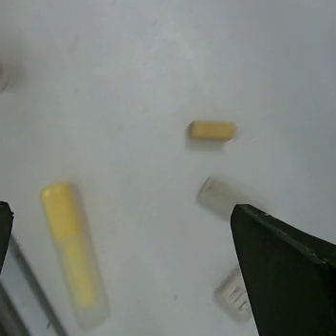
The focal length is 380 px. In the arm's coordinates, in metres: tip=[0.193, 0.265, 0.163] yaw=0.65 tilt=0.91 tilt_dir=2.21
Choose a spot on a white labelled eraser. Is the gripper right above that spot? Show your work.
White labelled eraser: pixel (233, 294)
Where the gripper would land: (122, 195)
Offset right in the picture ≈ 0.088 m
Offset up in the picture ≈ -0.079 m
Picture right, in the arm's axes = (cos(yaw), sin(yaw)) = (cos(0.65), sin(0.65)) = (0.796, 0.605)
Picture up, in the arm's axes = (-sin(yaw), cos(yaw)) = (-0.605, 0.796)
Move = offset right · picture right + offset up · picture up = 0.088 · (0.796, 0.605) + (-0.079) · (-0.605, 0.796) = (0.118, -0.010) m
New position = tip + move = (0.193, 0.265) + (0.118, -0.010) = (0.311, 0.255) m
Distance to move = √(0.118² + (-0.010)²) = 0.118 m
Lined up (within 0.02 m)? 0.118 ≥ 0.02, so no
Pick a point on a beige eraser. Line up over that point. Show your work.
Beige eraser: pixel (210, 130)
Where the gripper would land: (122, 195)
Offset right in the picture ≈ 0.072 m
Offset up in the picture ≈ 0.051 m
Picture right, in the arm's axes = (cos(yaw), sin(yaw)) = (cos(0.65), sin(0.65)) = (0.796, 0.605)
Picture up, in the arm's axes = (-sin(yaw), cos(yaw)) = (-0.605, 0.796)
Move = offset right · picture right + offset up · picture up = 0.072 · (0.796, 0.605) + 0.051 · (-0.605, 0.796) = (0.026, 0.084) m
New position = tip + move = (0.193, 0.265) + (0.026, 0.084) = (0.219, 0.349) m
Distance to move = √(0.026² + 0.084²) = 0.088 m
Already lined up (within 0.02 m)? 0.088 ≥ 0.02, so no
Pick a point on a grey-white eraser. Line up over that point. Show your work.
Grey-white eraser: pixel (222, 193)
Where the gripper would land: (122, 195)
Offset right in the picture ≈ 0.082 m
Offset up in the picture ≈ 0.000 m
Picture right, in the arm's axes = (cos(yaw), sin(yaw)) = (cos(0.65), sin(0.65)) = (0.796, 0.605)
Picture up, in the arm's axes = (-sin(yaw), cos(yaw)) = (-0.605, 0.796)
Move = offset right · picture right + offset up · picture up = 0.082 · (0.796, 0.605) + 0.000 · (-0.605, 0.796) = (0.065, 0.050) m
New position = tip + move = (0.193, 0.265) + (0.065, 0.050) = (0.258, 0.315) m
Distance to move = √(0.065² + 0.050²) = 0.082 m
Already lined up (within 0.02 m)? 0.082 ≥ 0.02, so no
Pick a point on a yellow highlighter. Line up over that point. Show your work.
Yellow highlighter: pixel (70, 251)
Where the gripper would land: (122, 195)
Offset right in the picture ≈ -0.042 m
Offset up in the picture ≈ -0.045 m
Picture right, in the arm's axes = (cos(yaw), sin(yaw)) = (cos(0.65), sin(0.65)) = (0.796, 0.605)
Picture up, in the arm's axes = (-sin(yaw), cos(yaw)) = (-0.605, 0.796)
Move = offset right · picture right + offset up · picture up = -0.042 · (0.796, 0.605) + (-0.045) · (-0.605, 0.796) = (-0.006, -0.061) m
New position = tip + move = (0.193, 0.265) + (-0.006, -0.061) = (0.187, 0.204) m
Distance to move = √((-0.006)² + (-0.061)²) = 0.061 m
Already lined up (within 0.02 m)? 0.061 ≥ 0.02, so no
